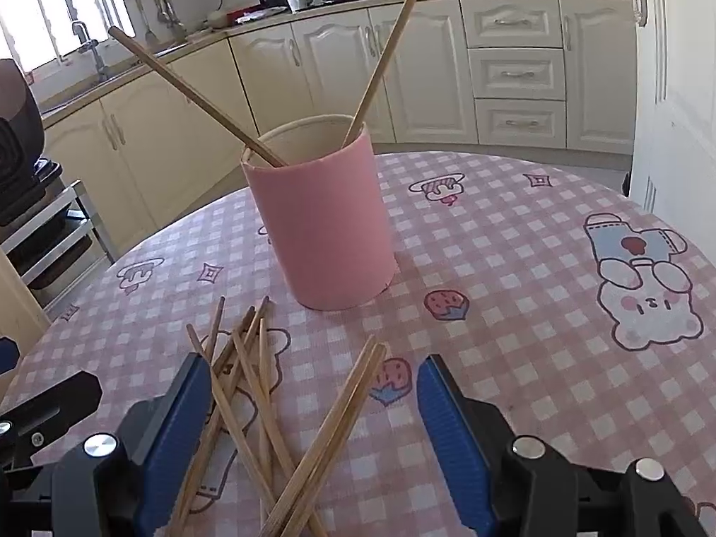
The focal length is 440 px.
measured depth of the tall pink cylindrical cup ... 24.7 centimeters
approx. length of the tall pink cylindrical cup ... 13.2 centimeters
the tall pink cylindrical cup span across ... 7.4 centimeters
